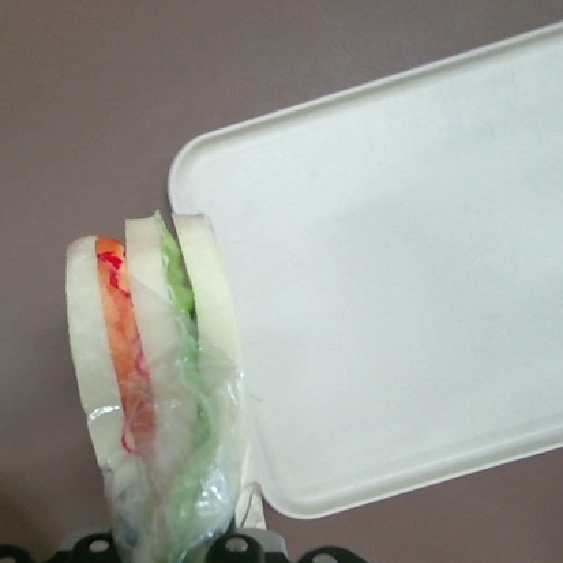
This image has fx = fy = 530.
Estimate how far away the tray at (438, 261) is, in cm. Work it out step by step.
True size ≈ 27.2 cm
Edge pixels: (403, 72), (525, 457)
Size in the image = √((525 - 403)² + (457 - 72)²) = 404 px
Depth = focal length · true size / size in the image = 530 · 27.2 / 404 = 35.7 cm
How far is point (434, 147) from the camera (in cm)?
33.9
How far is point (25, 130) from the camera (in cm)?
33.9
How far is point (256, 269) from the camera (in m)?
0.350
